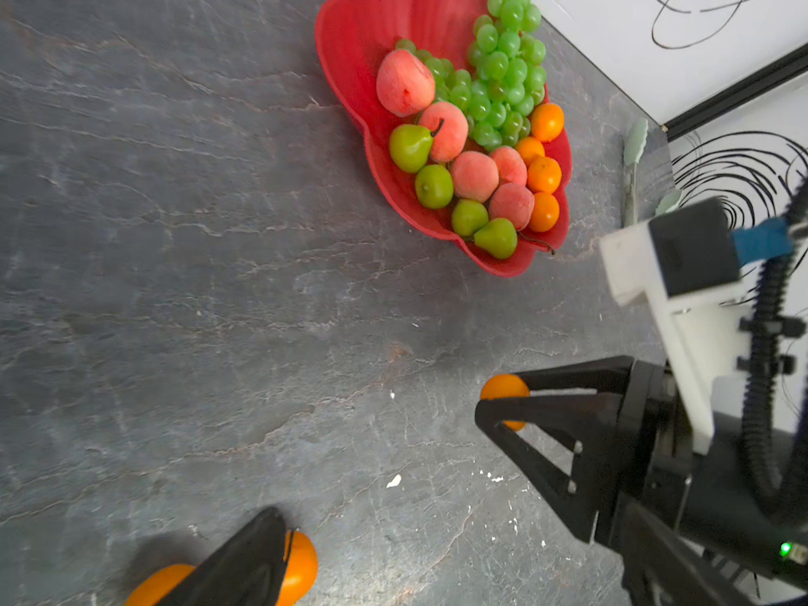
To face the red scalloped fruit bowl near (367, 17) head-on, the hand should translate 6.3 cm to the left and 14.9 cm up.
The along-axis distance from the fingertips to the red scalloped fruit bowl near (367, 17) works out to 26.2 cm.
